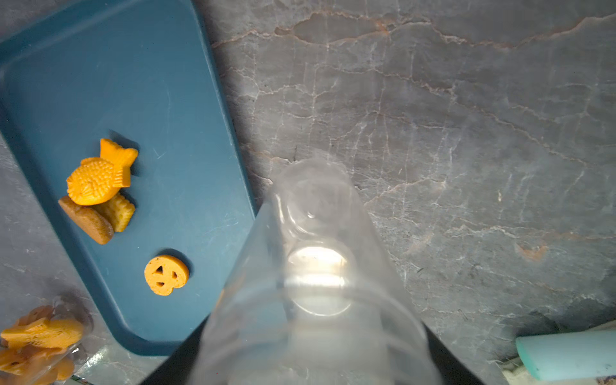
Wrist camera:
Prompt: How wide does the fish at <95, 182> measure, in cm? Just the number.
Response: 3.6

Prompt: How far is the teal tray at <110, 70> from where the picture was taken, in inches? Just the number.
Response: 6.8

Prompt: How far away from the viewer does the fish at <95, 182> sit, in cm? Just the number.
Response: 18.0

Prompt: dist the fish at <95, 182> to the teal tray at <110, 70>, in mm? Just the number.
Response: 86

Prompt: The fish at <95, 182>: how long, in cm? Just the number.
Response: 6.1

